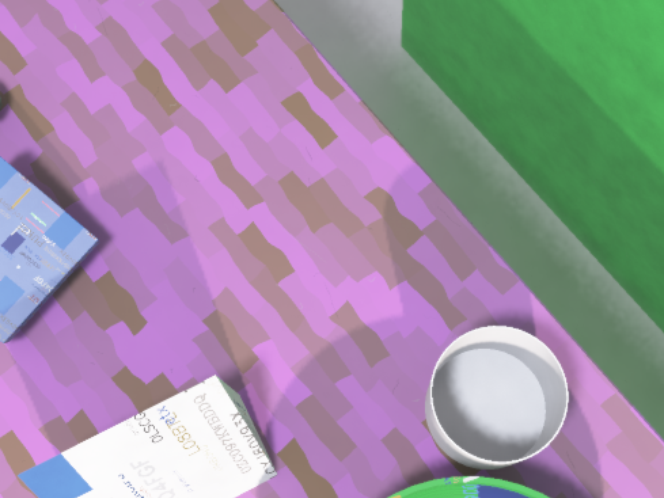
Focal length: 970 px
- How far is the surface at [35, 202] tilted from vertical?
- 71°.
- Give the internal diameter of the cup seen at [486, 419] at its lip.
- 0.088 m.
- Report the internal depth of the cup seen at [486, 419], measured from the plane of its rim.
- 0.086 m.
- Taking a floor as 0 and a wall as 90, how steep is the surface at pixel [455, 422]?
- 0°.
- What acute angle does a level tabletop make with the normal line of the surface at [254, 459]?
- 31°.
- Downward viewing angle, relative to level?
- 74°.
